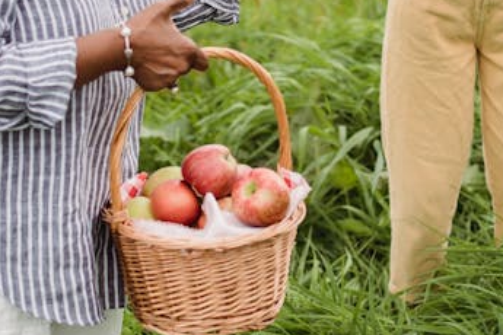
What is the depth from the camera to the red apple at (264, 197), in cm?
214.1
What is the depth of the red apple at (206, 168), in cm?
221.7
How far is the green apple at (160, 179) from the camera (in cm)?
224.2
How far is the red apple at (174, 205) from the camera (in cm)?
216.2
